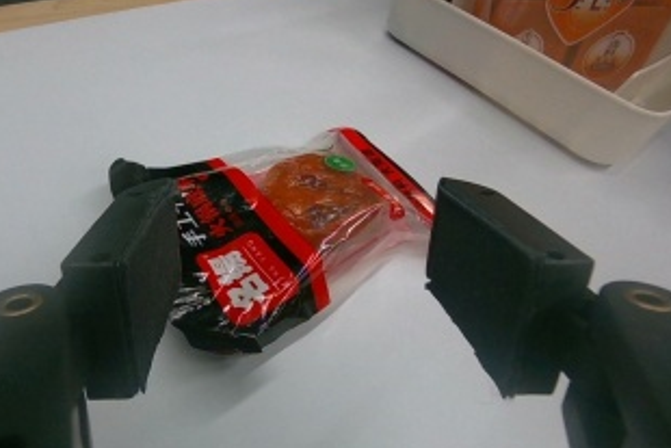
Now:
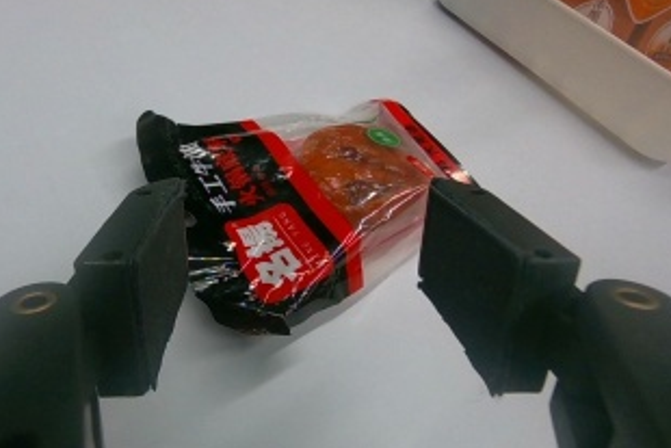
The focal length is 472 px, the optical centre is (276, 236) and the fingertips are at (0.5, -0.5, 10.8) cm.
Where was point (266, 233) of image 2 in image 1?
[236, 261]
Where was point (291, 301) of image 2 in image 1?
[261, 322]
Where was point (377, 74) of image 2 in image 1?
[335, 105]
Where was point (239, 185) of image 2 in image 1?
[208, 219]
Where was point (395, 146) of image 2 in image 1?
[351, 170]
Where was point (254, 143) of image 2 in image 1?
[220, 180]
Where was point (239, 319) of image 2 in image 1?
[213, 342]
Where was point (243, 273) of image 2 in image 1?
[216, 300]
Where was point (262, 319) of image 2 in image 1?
[235, 340]
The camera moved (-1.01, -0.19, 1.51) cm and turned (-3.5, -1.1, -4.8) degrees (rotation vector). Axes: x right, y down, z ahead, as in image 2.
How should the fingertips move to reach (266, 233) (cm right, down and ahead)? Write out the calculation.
Same point in image 1: (236, 261)
Lens distortion: small
Corrected for the turn = (236, 261) rotated by (3.5, 1.1, 4.8) degrees = (244, 229)
Shift in x = 244 − 266 = -22 px
Pixels from centre = 244 − 276 = -32 px
Depth = (focal length × move right − pixels from centre × move ahead) / shift = (472 × (-1.01) − (-32) × 1.51) / (-22) = (-476.72 − (-48.32)) / (-22) = -428.4 / (-22) = 19.5 cm
Right of the camera = (x − centre x) × depth / focal length = (266 − 276) × 19.5 / 472 = -0.4 cm
Down from the camera = (y − centre y) × depth / focal length = (233 − 236) × 19.5 / 472 = -0.1 cm
Offset = (right, down, depth) − fingertips = (-0.4, -0.1, 19.5) − (0.5, -0.5, 10.8) = (-0.9, 0.4, 8.7) cm
Would the fingertips close on that exact spot? no
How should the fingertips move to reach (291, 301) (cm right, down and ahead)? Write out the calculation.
Same point in image 1: (261, 322)
Lens distortion: small
Corrected for the turn = (261, 322) rotated by (3.5, 1.1, 4.8) degrees = (264, 291)
Shift in x = 264 − 291 = -27 px
Pixels from centre = 264 − 276 = -12 px
Depth = (focal length × move right − pixels from centre × move ahead) / shift = (472 × (-1.01) − (-12) × 1.51) / (-27) = (-476.72 − (-18.12)) / (-27) = -458.6 / (-27) = 17.0 cm
Right of the camera = (x − centre x) × depth / focal length = (291 − 276) × 17.0 / 472 = 0.5 cm
Down from the camera = (y − centre y) × depth / focal length = (301 − 236) × 17.0 / 472 = 2.3 cm
Offset = (right, down, depth) − fingertips = (0.5, 2.3, 17.0) − (0.5, -0.5, 10.8) = (0.0, 2.8, 6.2) cm
Would the fingertips close on that exact spot? no
